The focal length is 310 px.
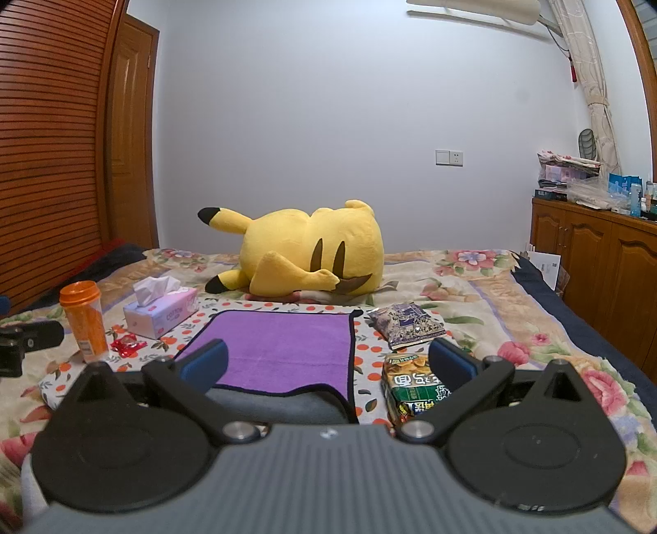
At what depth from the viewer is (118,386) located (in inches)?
2.48

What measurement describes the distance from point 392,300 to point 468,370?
65.4cm

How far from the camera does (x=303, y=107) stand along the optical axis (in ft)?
5.314

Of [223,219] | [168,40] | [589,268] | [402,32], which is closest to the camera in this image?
[223,219]

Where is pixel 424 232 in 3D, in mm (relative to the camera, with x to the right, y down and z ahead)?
(561, -223, 1741)

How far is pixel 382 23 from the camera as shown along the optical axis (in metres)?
1.403

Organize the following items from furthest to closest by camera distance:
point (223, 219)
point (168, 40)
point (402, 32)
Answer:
point (168, 40) > point (402, 32) > point (223, 219)

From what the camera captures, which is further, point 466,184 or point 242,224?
point 466,184

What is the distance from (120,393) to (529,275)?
41.42 inches

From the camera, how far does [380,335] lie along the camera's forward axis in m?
0.543

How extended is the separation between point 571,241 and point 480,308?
104.9 cm

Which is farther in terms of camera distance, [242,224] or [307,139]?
[307,139]

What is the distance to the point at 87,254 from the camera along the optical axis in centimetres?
81.8

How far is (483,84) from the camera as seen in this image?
1.433m

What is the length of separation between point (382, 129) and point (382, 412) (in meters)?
1.625

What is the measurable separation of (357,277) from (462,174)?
1.275 meters

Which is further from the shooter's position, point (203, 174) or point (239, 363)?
point (203, 174)

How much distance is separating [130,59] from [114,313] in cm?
185.1

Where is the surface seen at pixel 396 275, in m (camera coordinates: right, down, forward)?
(0.198, 0.016, 0.897)

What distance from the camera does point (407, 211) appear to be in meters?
1.723

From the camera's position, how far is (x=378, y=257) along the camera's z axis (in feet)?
2.437

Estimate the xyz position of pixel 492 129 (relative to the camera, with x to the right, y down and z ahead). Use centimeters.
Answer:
(98.3, -85.2, 150.7)

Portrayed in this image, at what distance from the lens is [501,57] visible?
135.1 cm
